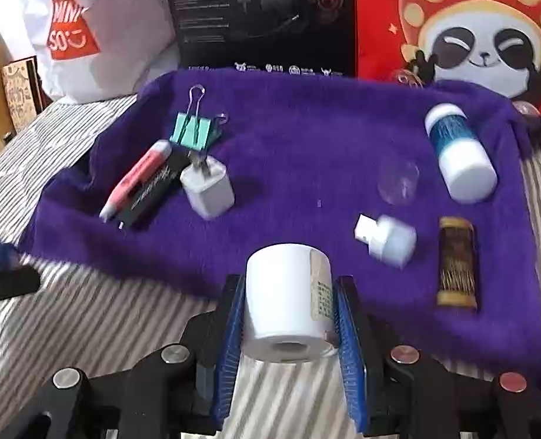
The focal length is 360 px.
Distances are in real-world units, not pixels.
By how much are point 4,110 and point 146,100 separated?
2.301 feet

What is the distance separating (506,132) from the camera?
225 mm

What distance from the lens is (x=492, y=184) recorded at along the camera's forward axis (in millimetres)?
211

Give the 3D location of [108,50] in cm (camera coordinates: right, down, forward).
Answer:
(-18.6, -18.6, 34.9)

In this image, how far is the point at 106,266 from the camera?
0.743ft

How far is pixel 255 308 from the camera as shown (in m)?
0.105

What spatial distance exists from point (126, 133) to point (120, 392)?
276 millimetres

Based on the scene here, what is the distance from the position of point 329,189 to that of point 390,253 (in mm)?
76

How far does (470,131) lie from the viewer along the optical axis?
22.8 cm

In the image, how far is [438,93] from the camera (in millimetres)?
263

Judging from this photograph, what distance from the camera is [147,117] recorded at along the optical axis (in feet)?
1.062

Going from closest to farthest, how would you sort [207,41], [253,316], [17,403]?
[253,316]
[17,403]
[207,41]

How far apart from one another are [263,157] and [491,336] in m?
0.212

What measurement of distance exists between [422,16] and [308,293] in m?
0.263

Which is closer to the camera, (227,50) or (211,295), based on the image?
(211,295)

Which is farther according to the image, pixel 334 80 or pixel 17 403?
pixel 334 80

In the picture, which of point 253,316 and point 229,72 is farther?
point 229,72

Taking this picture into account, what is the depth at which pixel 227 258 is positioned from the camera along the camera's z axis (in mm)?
226

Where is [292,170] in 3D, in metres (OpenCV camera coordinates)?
(0.017, -0.037, 0.272)

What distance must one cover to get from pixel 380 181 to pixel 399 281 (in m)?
0.084

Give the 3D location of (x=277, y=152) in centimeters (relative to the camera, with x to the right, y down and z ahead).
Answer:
(0.5, -5.4, 28.9)

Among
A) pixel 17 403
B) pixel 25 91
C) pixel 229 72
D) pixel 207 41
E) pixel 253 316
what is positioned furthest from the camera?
pixel 25 91

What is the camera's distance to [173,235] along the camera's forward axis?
0.244 m
